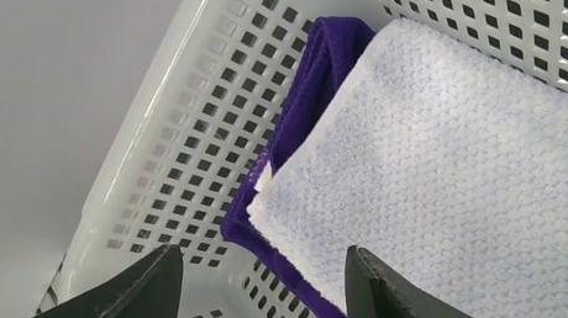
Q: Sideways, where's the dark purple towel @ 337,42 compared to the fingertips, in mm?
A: 36 mm right
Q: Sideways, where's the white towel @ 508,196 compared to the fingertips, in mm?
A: 100 mm right
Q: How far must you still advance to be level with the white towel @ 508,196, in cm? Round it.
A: 5 cm
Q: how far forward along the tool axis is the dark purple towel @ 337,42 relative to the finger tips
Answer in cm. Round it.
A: 13 cm
